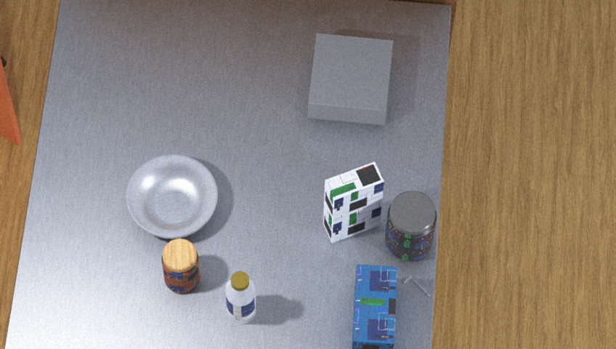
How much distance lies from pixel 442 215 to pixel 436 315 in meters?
0.233

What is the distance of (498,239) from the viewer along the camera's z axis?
4286 mm

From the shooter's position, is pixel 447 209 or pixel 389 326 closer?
pixel 389 326

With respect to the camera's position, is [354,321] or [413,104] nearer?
[354,321]

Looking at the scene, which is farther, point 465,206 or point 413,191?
point 465,206

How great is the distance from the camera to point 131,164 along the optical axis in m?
3.431

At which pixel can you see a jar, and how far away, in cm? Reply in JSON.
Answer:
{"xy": [180, 266], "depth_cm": 323.7}

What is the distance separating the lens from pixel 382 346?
3.225m

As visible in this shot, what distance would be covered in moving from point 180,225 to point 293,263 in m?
0.205

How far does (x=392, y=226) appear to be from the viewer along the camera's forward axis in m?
3.275

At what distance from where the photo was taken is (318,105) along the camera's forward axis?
3430 millimetres

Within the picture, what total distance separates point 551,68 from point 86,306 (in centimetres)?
154.9

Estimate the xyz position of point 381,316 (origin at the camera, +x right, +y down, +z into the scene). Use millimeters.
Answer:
(120, 231, 3233)

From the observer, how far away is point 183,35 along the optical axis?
11.632ft

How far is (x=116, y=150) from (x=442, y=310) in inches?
40.91

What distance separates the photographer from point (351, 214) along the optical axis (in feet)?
10.809

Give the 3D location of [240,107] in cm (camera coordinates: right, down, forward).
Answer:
(-11.9, -11.8, 348.3)

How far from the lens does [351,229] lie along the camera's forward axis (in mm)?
3350
